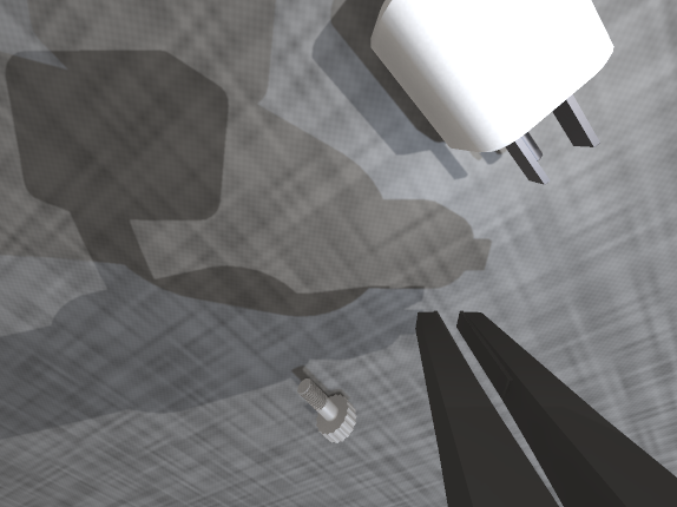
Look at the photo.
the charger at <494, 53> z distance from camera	50 mm.
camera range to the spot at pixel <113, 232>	102 mm.
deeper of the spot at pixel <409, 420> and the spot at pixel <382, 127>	The spot at pixel <409, 420>.
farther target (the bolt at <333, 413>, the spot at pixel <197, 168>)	The bolt at <333, 413>.
